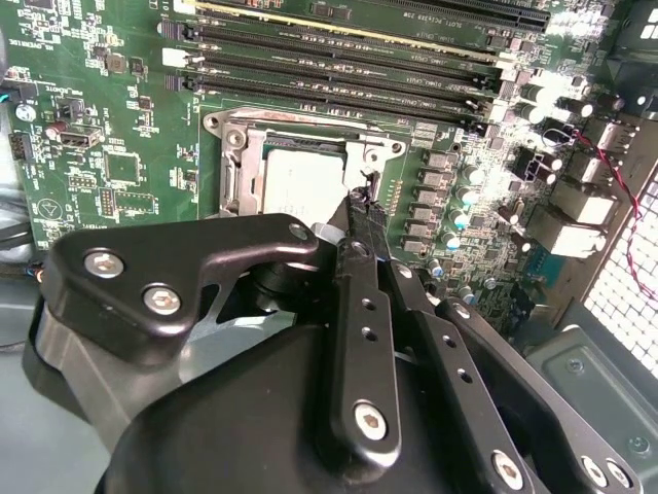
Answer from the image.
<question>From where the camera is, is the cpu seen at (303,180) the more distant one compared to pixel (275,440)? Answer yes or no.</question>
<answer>yes</answer>
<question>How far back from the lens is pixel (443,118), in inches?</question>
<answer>about 8.1 in</answer>
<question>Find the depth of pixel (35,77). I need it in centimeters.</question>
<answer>about 18.5 cm</answer>
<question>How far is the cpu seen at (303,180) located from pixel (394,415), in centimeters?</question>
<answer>about 15.7 cm</answer>
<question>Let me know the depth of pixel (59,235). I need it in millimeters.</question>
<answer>about 224 mm</answer>
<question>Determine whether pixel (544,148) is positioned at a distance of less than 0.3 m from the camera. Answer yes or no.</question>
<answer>yes</answer>
